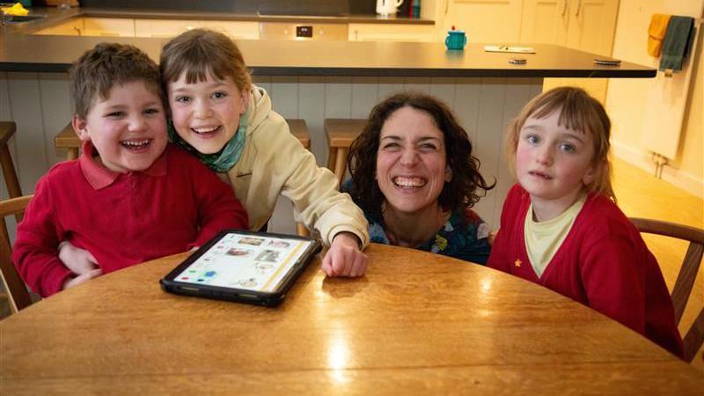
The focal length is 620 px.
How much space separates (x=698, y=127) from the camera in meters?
4.07

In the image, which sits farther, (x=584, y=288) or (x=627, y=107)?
(x=627, y=107)

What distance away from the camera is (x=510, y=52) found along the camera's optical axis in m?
3.15

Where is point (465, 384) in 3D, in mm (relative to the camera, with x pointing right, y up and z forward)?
(152, -247, 829)

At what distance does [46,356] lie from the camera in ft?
2.85

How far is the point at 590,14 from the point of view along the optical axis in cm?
508

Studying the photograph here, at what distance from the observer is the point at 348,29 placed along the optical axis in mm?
4766

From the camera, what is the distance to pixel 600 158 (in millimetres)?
1311

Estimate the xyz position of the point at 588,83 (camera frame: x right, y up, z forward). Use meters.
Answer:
(2.03, 0.99, 5.36)

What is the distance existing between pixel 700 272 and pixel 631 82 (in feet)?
7.37

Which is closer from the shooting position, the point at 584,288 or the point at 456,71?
the point at 584,288

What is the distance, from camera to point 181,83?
1.39 meters

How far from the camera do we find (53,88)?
2637mm

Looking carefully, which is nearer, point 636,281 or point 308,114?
point 636,281

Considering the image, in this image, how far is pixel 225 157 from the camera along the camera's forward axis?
1.52 meters

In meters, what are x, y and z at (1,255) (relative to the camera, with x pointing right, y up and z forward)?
(-0.80, -0.13, 1.42)

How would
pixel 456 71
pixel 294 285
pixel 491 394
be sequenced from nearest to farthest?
pixel 491 394
pixel 294 285
pixel 456 71

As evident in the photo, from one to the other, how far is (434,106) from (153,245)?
0.79 meters

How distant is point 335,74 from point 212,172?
105 cm

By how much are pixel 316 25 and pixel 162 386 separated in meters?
4.19

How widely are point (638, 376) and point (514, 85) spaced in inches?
90.0

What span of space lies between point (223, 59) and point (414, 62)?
141 cm

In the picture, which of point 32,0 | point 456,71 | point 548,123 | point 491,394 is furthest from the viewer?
point 32,0
